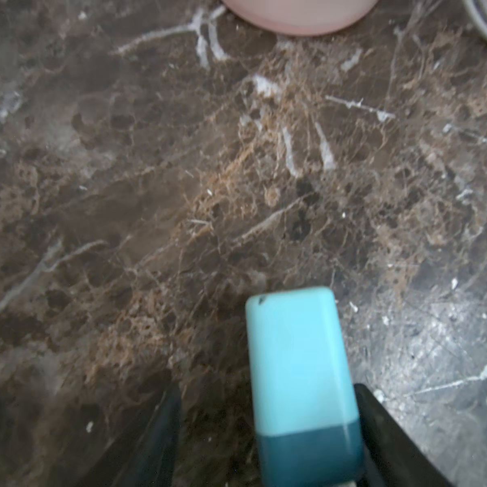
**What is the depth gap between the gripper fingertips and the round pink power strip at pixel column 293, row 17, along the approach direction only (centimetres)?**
I'd say 9.9 centimetres.

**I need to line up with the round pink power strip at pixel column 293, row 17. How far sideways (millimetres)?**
15 millimetres right, approximately.

